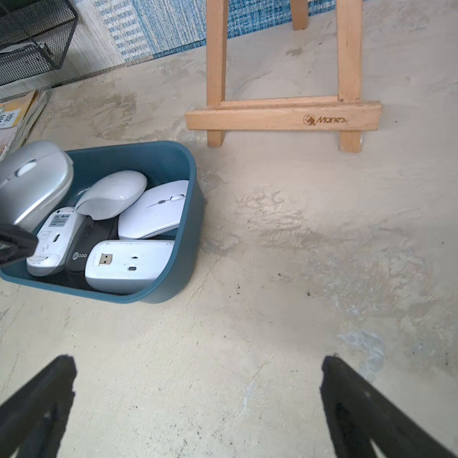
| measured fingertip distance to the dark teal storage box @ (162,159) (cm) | 24.6 |
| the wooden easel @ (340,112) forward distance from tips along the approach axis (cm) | 18.7 |
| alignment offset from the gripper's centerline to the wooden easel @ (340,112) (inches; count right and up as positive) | 4.9, 2.8 |
